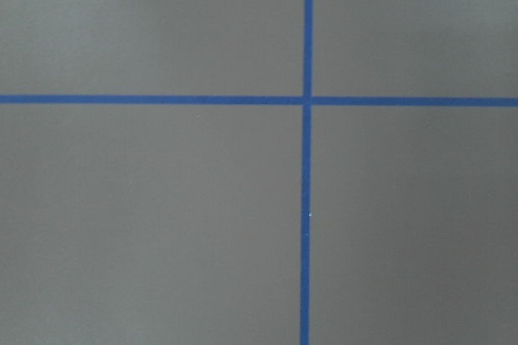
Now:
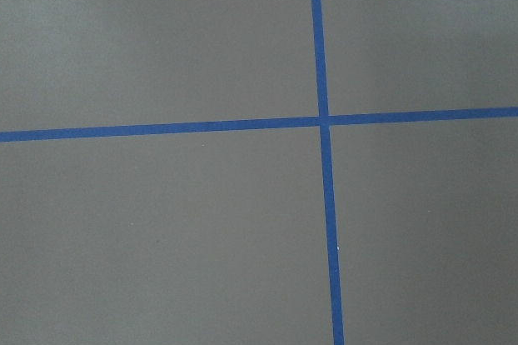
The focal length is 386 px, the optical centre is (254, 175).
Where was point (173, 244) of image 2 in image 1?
[166, 202]
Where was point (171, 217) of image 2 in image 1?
[166, 178]
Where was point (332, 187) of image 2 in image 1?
[310, 160]
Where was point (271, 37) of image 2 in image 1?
[265, 22]
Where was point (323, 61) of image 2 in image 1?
[310, 46]
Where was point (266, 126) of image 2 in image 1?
[254, 102]
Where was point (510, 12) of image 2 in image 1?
[485, 11]
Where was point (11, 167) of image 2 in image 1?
[29, 125]
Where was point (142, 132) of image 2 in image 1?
[145, 101]
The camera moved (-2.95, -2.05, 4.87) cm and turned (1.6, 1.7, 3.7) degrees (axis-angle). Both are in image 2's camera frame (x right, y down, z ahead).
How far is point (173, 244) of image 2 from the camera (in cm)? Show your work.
Same point in image 1: (166, 202)
Lens distortion: small
With the camera's turn undone = (166, 202) rotated by (-1.6, -1.7, -3.7) degrees = (156, 219)
Disparity in y = 219 − 244 = -25 px
Pixels from centre = 219 − 175 = 44 px
Depth = (focal length × move down − pixels from centre × move ahead) ÷ disparity = (386 × (-2.05) − 44 × 4.87) ÷ (-25) = (-791.3 − 214.28) ÷ (-25) = -1005.58 ÷ (-25) = 40.2 cm
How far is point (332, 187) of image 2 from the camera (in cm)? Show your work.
Same point in image 1: (310, 160)
Lens distortion: small
With the camera's turn undone = (310, 160) rotated by (-1.6, -1.7, -3.7) degrees = (298, 168)
Disparity in x = 298 − 332 = -34 px
Pixels from centre = 298 − 254 = 44 px
Depth = (focal length × move right − pixels from centre × move ahead) ÷ disparity = (386 × (-2.95) − 44 × 4.87) ÷ (-34) = (-1138.7 − 214.28) ÷ (-34) = -1352.98 ÷ (-34) = 39.8 cm
